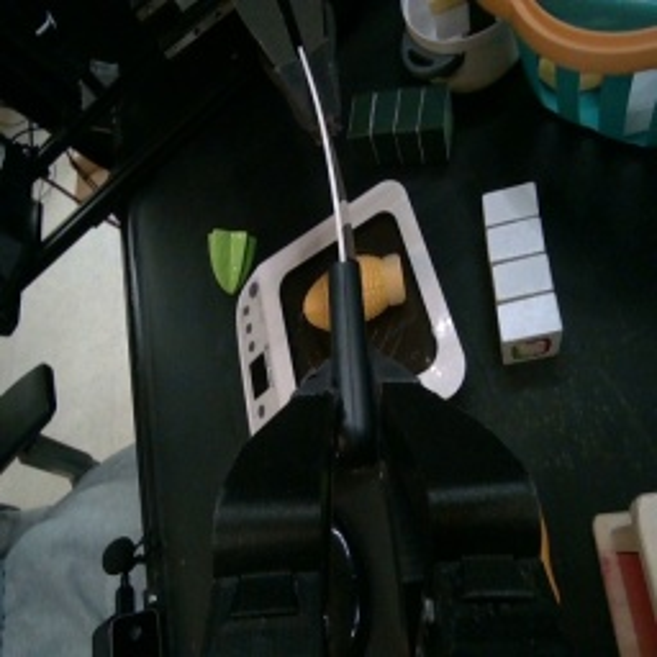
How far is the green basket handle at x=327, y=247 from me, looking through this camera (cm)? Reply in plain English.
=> The camera can't see the green basket handle from here.
